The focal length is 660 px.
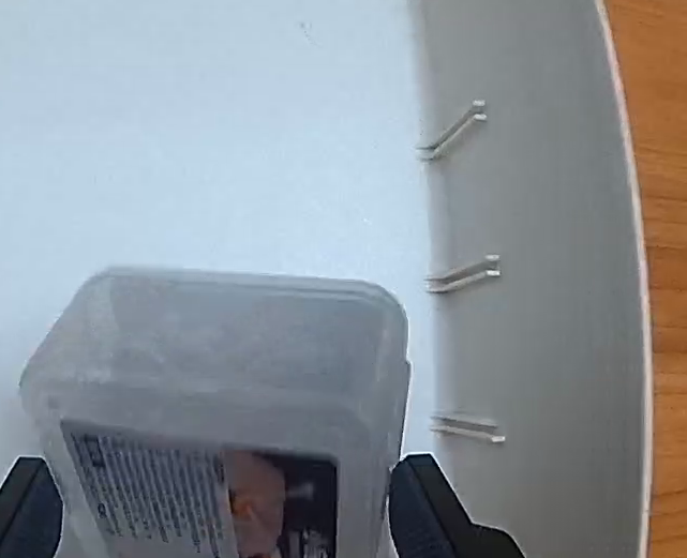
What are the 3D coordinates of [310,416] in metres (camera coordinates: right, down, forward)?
(-0.005, 0.020, 0.094)

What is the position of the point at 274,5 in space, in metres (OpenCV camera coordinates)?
(-0.018, -0.080, 0.182)

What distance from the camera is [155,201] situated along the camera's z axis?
0.556 ft

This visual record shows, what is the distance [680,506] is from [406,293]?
115 mm

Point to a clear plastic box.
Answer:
[218,398]

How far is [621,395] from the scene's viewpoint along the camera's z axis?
101mm

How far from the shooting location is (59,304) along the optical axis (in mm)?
162

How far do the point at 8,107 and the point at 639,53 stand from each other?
0.666 ft

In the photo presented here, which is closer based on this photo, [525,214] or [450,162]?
[525,214]

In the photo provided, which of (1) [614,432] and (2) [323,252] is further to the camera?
(2) [323,252]

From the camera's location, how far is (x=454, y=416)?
0.167 metres

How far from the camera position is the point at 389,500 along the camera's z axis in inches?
4.26

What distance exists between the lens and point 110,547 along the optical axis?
0.102 m

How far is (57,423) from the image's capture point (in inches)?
3.77

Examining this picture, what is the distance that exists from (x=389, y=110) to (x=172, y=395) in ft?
0.382

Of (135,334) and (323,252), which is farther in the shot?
(323,252)

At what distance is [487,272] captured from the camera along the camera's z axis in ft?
0.498

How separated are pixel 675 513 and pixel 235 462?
0.160 meters
